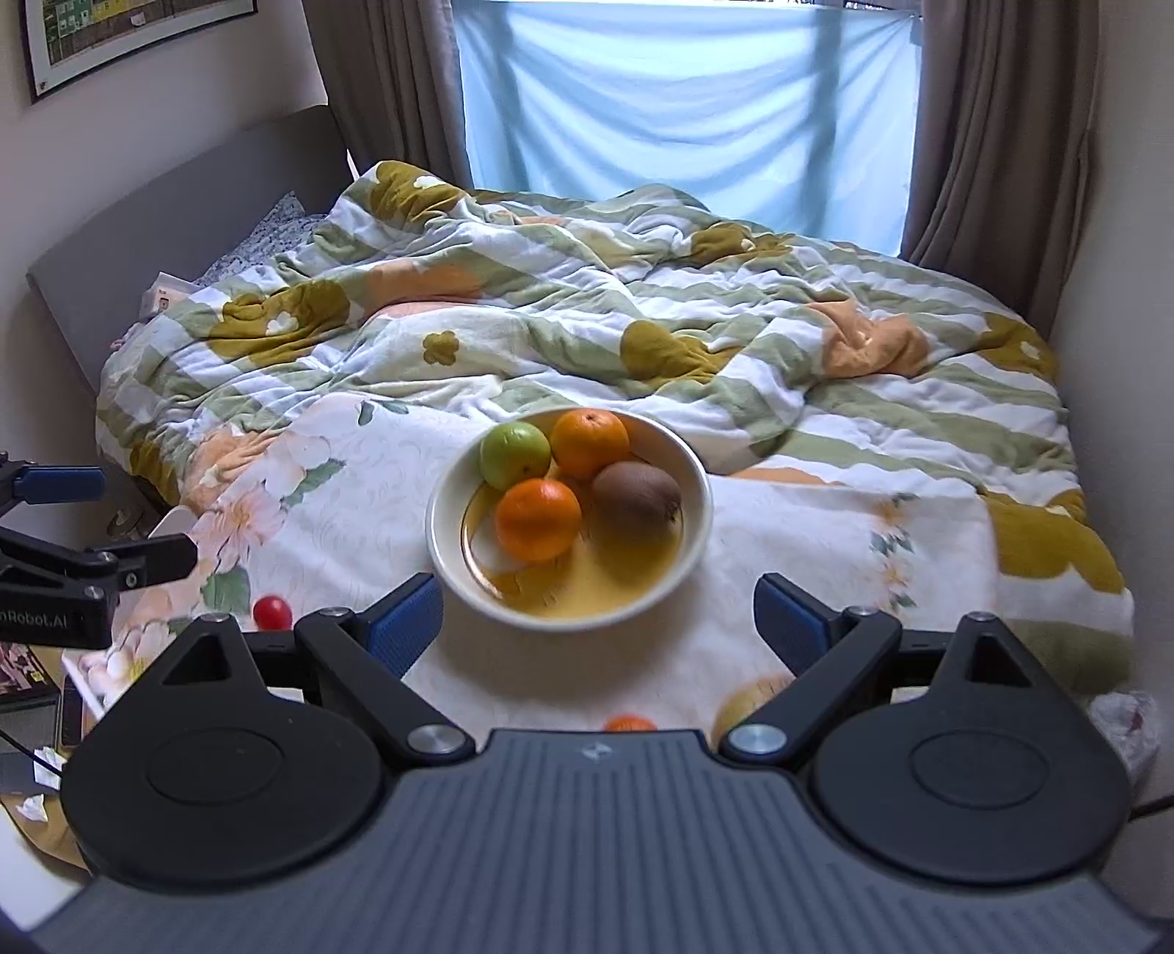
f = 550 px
Depth comparison of the white bowl at column 654, row 442 and the small red fruit at column 271, row 610: the farther is the white bowl.
The overall length of the brown kiwi at column 637, row 494 works out to 6.2 centimetres.
In reality, the brown kiwi at column 637, row 494 is 4.3 centimetres wide.
The small orange at column 540, row 514 is at a depth of 34.0 centimetres.
